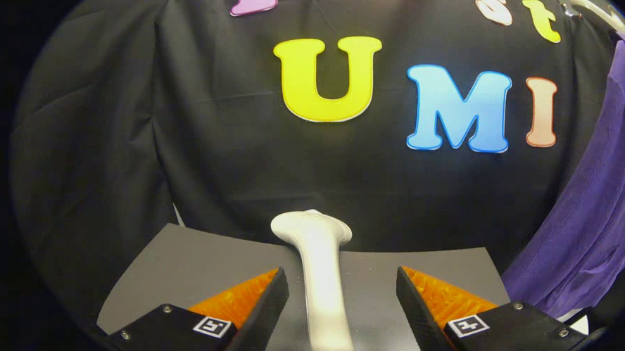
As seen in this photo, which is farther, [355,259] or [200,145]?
[200,145]

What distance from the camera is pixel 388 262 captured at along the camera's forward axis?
256 mm

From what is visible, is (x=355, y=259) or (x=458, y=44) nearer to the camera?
(x=355, y=259)

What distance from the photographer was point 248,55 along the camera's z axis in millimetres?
582

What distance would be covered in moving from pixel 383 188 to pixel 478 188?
1.078 feet

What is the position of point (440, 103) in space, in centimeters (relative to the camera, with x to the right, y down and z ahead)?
(37.1, -24.6, 57.2)

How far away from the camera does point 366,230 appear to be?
78.9 cm

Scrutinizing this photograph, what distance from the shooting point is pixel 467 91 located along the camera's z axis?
20.70 inches

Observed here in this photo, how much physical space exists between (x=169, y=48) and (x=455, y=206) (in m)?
1.145

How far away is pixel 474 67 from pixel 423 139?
318 millimetres

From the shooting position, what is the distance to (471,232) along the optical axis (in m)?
0.684

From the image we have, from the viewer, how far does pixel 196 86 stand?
1.961 feet

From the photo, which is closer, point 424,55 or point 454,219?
point 424,55

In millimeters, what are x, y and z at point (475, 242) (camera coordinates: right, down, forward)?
(618, 302, 692)

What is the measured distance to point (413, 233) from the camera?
0.756 meters

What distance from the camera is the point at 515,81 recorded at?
44.7 centimetres

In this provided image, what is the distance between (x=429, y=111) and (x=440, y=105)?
41 mm
